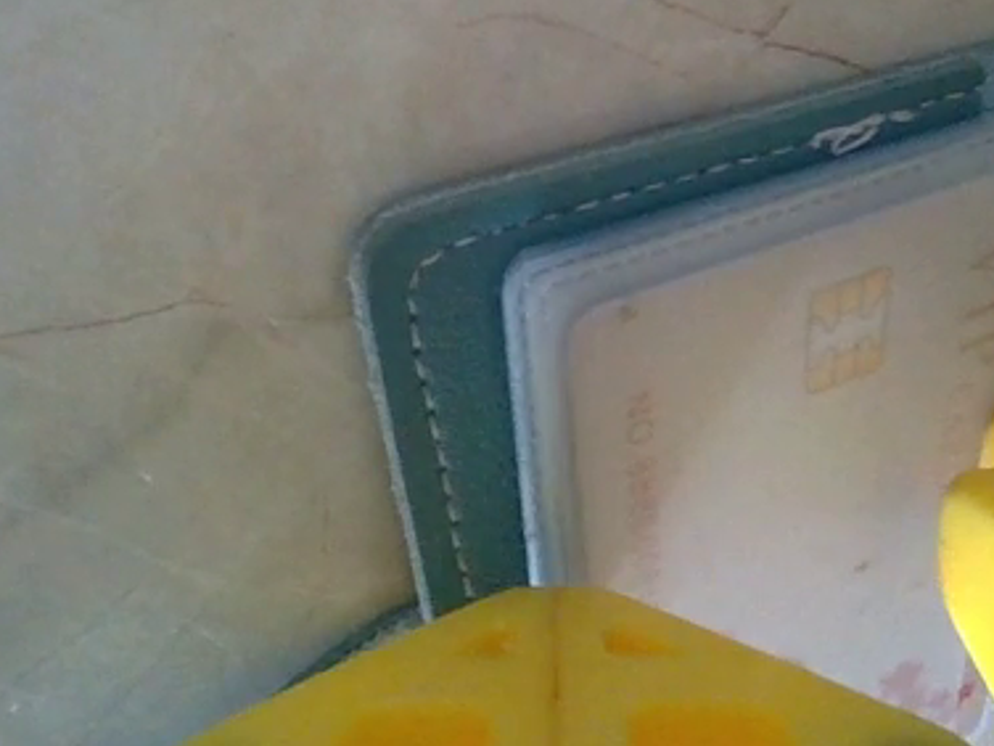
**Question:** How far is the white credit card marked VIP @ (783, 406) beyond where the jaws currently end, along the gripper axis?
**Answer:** 0.8 cm.

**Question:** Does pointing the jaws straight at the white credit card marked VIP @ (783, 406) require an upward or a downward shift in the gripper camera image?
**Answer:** Up.

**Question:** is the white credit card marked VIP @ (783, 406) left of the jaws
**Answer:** No.

